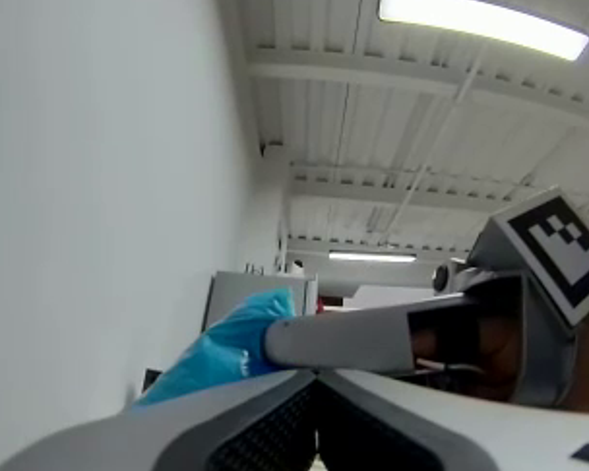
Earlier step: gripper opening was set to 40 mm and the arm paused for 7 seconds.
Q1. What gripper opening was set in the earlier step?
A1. 40 mm

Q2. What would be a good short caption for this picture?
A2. Gripper view beneath a white ceiling

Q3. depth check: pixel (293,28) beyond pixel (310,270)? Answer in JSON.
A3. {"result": false}

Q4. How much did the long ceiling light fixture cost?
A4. The photo can't show that.

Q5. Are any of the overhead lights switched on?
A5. Yes, they're lit.

